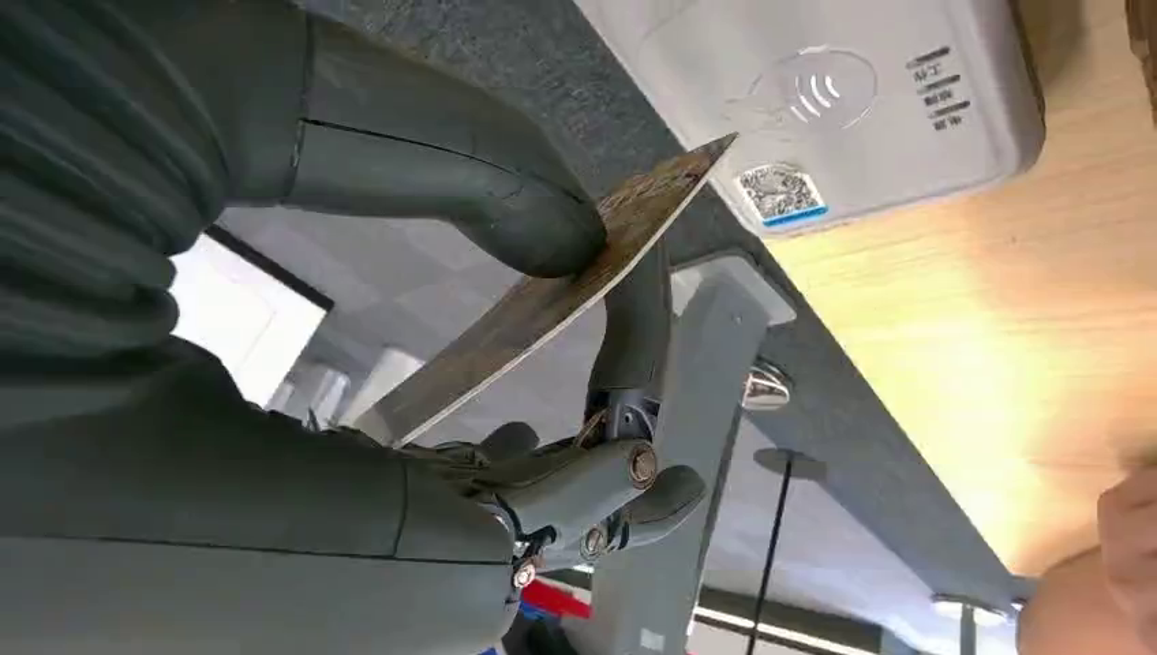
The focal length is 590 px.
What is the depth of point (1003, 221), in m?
0.201
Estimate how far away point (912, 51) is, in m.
0.135
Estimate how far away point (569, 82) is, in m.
1.096
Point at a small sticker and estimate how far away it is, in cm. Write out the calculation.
Position in the image: (777, 184)
Edges: (754, 209), (810, 178)
Size in the image = √((810 - 754)² + (209 - 178)²) = 64 px
Physical size ≈ 2.0 cm
Distance = focal length · physical size / size in the image = 590 · 2.0 / 64 = 18.4 cm
